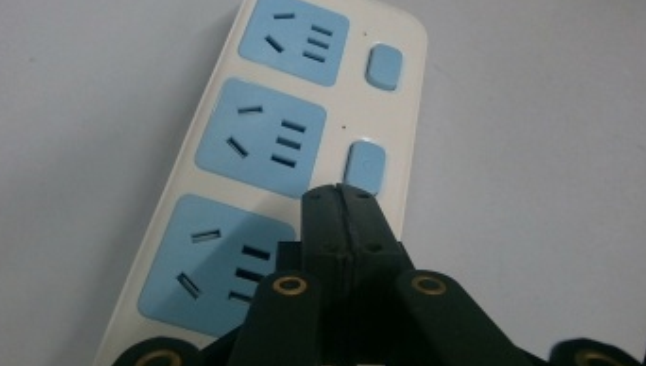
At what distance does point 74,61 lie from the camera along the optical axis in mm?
152

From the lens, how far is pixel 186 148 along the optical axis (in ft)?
0.397

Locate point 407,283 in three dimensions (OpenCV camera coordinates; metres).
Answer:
(0.014, 0.018, 0.072)

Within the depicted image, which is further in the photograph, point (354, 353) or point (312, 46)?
point (312, 46)

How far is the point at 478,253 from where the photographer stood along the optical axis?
0.548ft

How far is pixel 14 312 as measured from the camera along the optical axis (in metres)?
0.117

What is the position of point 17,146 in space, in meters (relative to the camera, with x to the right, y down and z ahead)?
(-0.106, -0.013, 0.135)

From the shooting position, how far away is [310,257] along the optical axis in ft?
0.249

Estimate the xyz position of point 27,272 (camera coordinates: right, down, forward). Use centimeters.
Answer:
(-9.3, 2.8, 12.2)

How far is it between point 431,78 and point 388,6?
0.045 m

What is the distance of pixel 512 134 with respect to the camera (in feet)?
0.639

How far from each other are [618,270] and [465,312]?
15.8 cm

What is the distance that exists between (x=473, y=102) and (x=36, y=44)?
0.186 metres

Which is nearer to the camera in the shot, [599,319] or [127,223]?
[127,223]

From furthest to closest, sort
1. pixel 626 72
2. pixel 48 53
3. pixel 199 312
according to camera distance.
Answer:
pixel 626 72 > pixel 48 53 > pixel 199 312

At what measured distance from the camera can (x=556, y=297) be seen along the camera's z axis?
16.9cm

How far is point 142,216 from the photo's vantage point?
138mm

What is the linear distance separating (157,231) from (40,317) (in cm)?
5.1

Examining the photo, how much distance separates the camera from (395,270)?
0.077 meters

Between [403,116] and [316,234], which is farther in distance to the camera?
[403,116]

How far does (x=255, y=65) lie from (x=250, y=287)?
0.241 ft

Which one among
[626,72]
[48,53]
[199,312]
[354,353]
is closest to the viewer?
[354,353]
